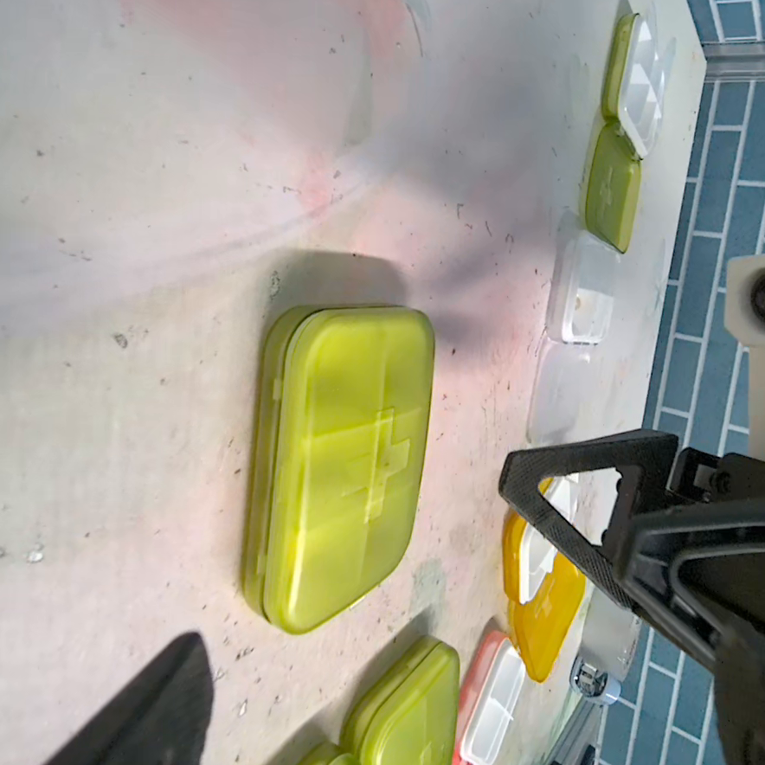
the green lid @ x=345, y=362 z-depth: 0.184 metres
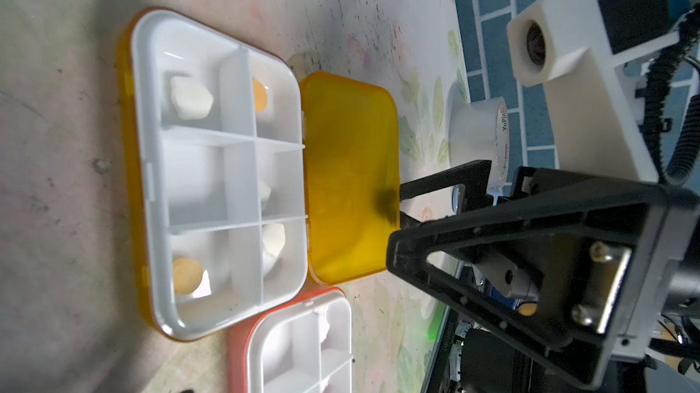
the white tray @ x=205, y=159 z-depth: 0.105 metres
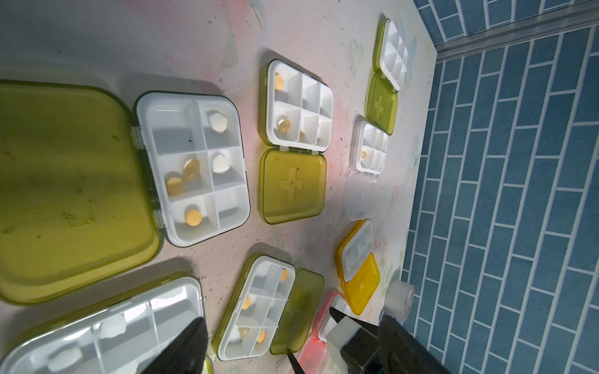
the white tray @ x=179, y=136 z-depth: 0.136 metres
